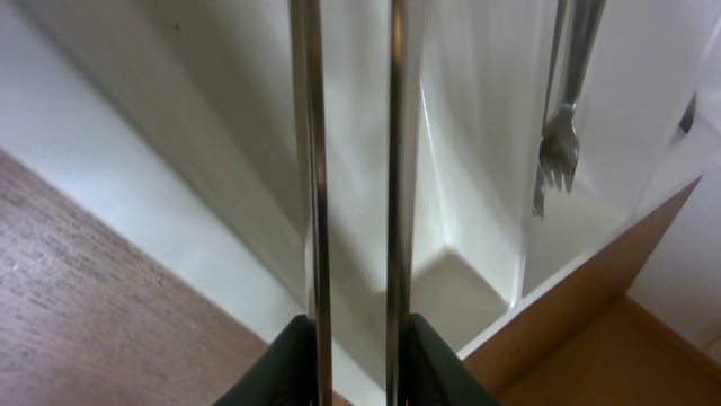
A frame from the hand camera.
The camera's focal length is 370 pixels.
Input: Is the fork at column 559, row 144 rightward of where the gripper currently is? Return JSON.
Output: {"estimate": true}
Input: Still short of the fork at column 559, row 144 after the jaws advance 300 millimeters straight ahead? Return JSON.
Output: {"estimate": false}
